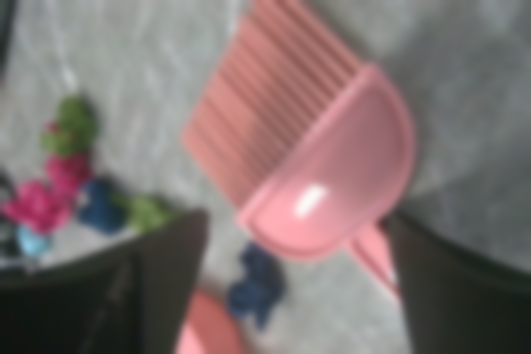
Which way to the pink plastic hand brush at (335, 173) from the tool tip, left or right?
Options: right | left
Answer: right
